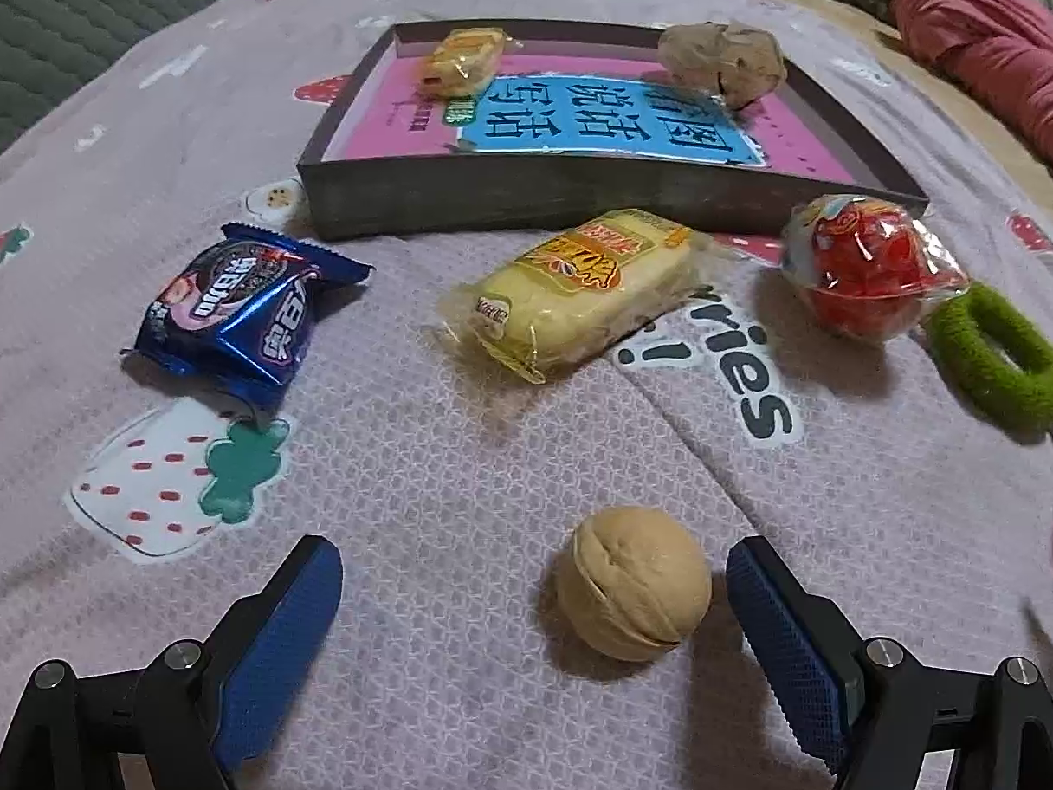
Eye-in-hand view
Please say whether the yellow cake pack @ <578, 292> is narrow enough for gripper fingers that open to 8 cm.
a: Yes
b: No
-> a
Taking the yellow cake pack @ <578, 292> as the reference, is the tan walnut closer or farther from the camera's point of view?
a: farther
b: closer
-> b
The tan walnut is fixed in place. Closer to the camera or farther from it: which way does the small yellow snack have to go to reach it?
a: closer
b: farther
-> a
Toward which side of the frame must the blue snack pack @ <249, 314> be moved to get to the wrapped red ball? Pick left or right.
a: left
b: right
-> b
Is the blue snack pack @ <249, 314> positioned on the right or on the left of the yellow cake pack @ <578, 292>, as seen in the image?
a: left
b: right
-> a
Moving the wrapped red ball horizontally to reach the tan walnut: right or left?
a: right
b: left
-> b
